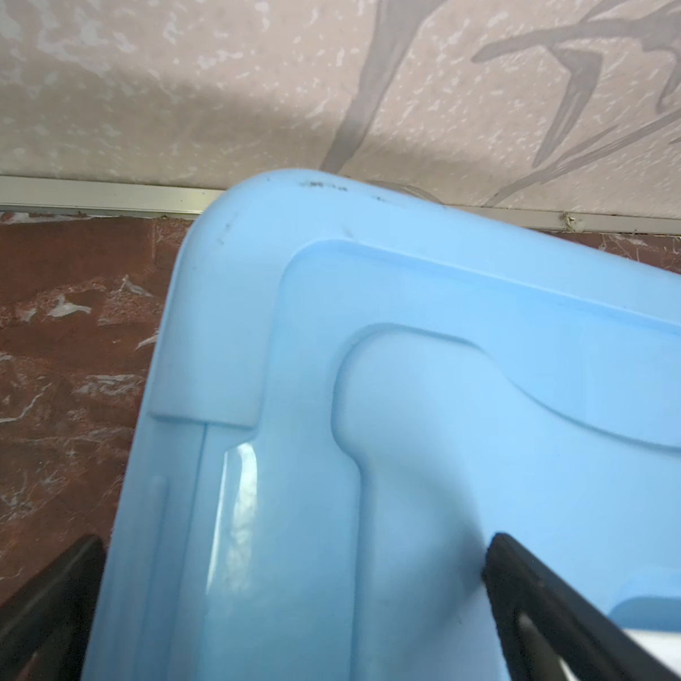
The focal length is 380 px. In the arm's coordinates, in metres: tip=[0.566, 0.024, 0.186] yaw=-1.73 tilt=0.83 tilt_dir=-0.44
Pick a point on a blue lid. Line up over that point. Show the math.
Blue lid: at (425, 379)
Spot straight below the gripper: (293, 559)
Gap right in the picture ≈ 0.034 m
Gap up in the picture ≈ 0.042 m
Picture right, in the arm's axes = (cos(yaw), sin(yaw)) = (cos(-1.73), sin(-1.73)) = (-0.159, -0.987)
Picture up, in the arm's axes = (-sin(yaw), cos(yaw)) = (0.987, -0.159)
Move = gap right × picture right + gap up × picture up = 0.034 × (-0.159, -0.987) + 0.042 × (0.987, -0.159) = (0.036, -0.040) m
Goal = tip + move = (0.566, 0.024) + (0.036, -0.040) = (0.602, -0.016) m
Length of the move = √(0.036² + (-0.040)²) = 0.054 m
Lined up before moving (within 0.02 m)? 0.054 ≥ 0.02, so no
